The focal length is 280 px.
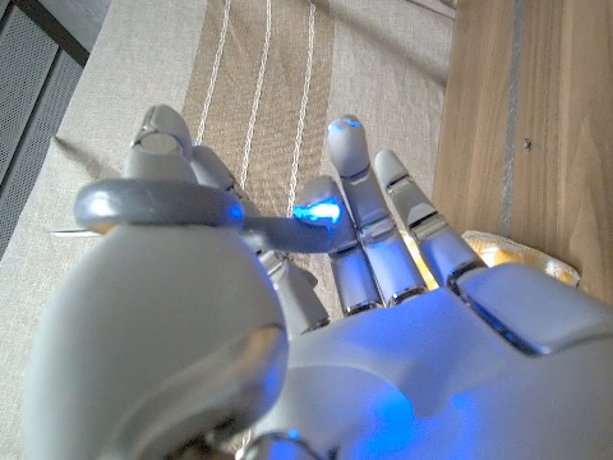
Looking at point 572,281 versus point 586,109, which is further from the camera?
point 586,109

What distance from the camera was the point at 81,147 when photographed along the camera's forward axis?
0.648 metres

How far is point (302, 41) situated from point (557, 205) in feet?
2.067

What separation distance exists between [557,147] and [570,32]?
10.7 centimetres

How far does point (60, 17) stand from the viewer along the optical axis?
1.270 metres

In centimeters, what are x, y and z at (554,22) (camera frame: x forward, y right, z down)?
(28.5, 25.9, -19.9)

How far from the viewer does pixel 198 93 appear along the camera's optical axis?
66.9 cm

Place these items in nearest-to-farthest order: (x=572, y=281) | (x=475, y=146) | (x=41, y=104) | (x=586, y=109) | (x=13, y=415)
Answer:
(x=572, y=281)
(x=586, y=109)
(x=475, y=146)
(x=13, y=415)
(x=41, y=104)

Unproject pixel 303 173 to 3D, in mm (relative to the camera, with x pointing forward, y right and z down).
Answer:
(614, -5, -111)

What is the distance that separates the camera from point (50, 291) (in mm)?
578

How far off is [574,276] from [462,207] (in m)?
0.236

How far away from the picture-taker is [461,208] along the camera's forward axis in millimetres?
423

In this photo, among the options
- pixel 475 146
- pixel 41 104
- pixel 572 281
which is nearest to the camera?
pixel 572 281

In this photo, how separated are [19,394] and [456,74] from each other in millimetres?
995

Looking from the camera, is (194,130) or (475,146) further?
(194,130)

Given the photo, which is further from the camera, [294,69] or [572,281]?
[294,69]

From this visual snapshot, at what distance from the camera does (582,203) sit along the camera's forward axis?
20.6 cm

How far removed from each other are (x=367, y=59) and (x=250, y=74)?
0.881 ft

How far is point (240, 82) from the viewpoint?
2.201 ft

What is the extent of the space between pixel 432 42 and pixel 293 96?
0.358m

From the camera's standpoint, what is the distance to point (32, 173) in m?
1.208

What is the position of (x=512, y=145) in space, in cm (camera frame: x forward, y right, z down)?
(31.8, 24.1, -9.1)

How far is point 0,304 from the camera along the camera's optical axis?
1.893 ft
